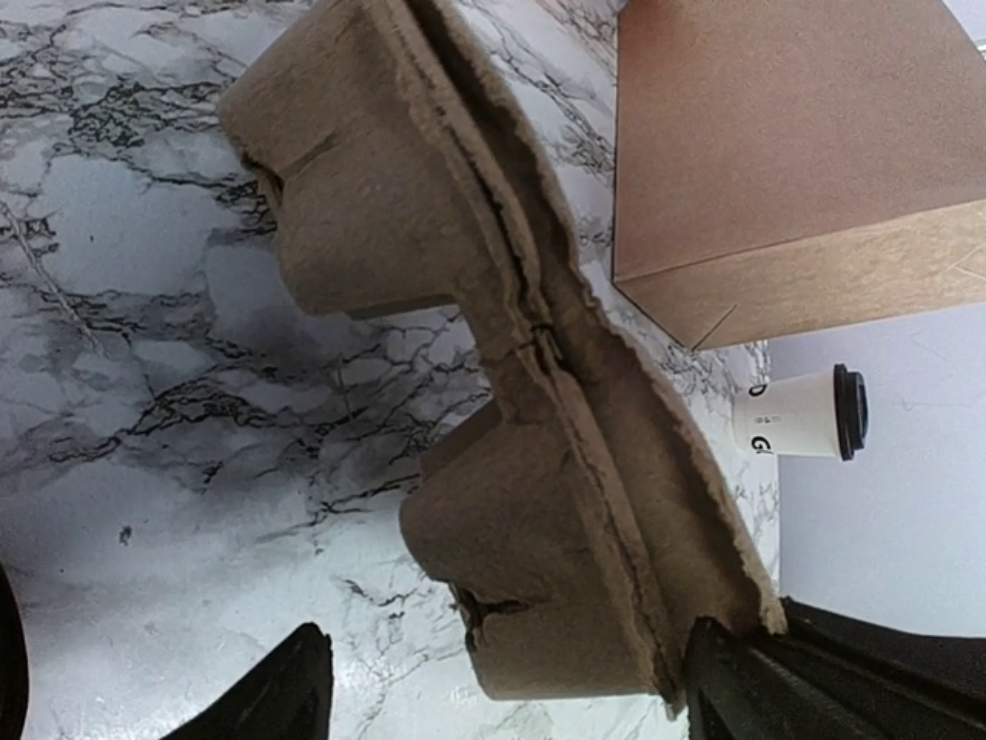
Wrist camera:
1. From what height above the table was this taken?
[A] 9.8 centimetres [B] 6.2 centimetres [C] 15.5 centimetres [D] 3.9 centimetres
[C]
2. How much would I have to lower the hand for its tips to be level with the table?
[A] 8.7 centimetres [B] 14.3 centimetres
[A]
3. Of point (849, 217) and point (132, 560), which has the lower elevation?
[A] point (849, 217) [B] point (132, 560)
[B]
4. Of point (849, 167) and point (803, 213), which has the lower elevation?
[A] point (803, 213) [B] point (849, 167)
[A]
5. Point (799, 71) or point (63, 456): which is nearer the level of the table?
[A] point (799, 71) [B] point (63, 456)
[B]
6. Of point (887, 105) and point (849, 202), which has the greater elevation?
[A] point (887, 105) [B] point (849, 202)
[A]
